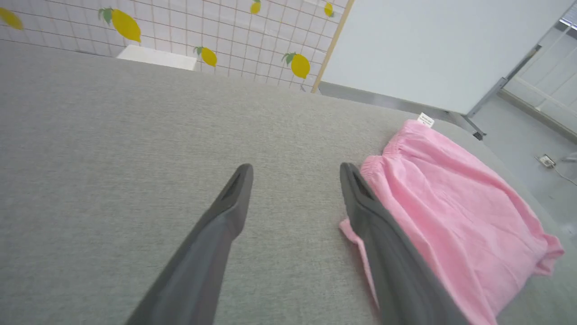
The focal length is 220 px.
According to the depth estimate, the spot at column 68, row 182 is 16.4 centimetres from the camera.
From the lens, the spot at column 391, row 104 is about 119.1 centimetres away.
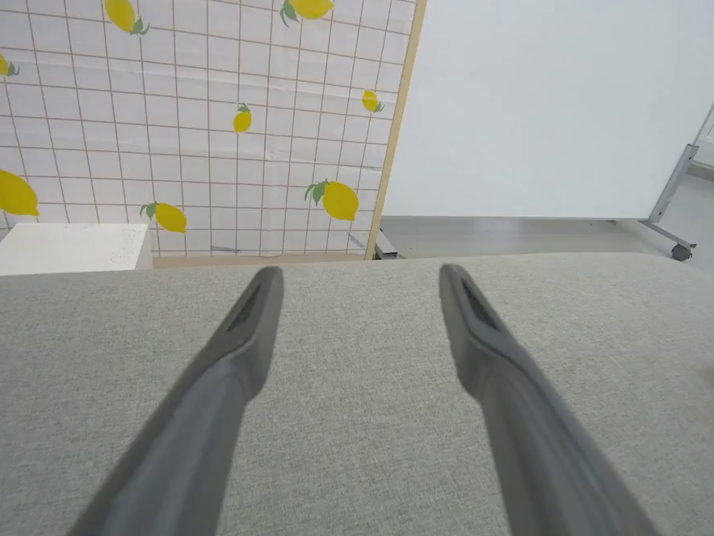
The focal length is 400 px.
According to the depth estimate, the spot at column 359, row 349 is 24.5 centimetres from the camera.
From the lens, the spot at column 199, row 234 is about 72.9 centimetres away.
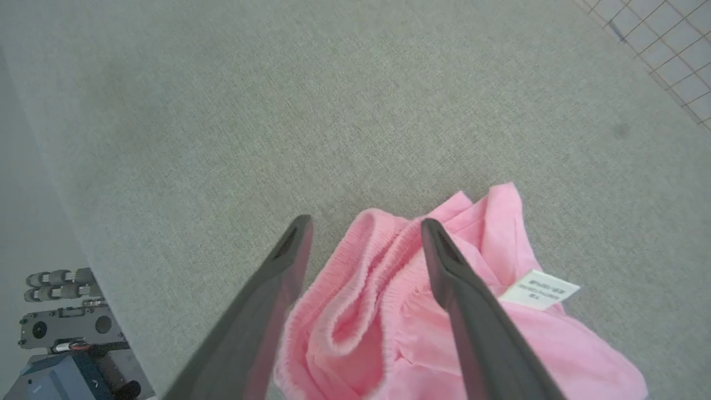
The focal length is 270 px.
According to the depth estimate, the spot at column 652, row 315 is 17.0 centimetres from the camera.
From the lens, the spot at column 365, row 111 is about 21.3 centimetres away.
